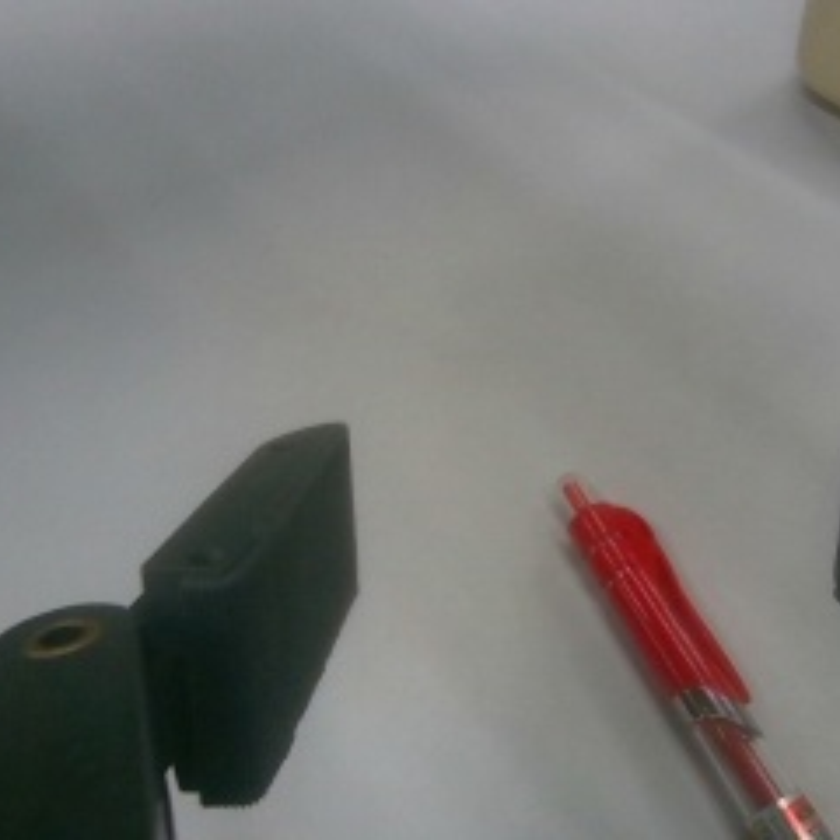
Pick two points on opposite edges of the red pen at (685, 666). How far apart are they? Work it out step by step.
Actual size: about 1.4 cm
Edge pixels: (660, 682), (720, 645)
Size in the image = sqrt((720 - 660)^2 + (682 - 645)^2) = 70 px
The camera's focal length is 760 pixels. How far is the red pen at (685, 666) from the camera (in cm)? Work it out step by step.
Depth = focal length * actual size / size in the image = 760 * 1.4 / 70 = 15.2 cm
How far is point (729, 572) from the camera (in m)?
0.166
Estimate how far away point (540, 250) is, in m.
0.225
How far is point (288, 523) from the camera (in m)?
0.075
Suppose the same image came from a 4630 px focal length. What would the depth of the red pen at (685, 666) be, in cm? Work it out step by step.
Depth = focal length * actual size / size in the image = 4630 * 1.4 / 70 = 92.6 cm
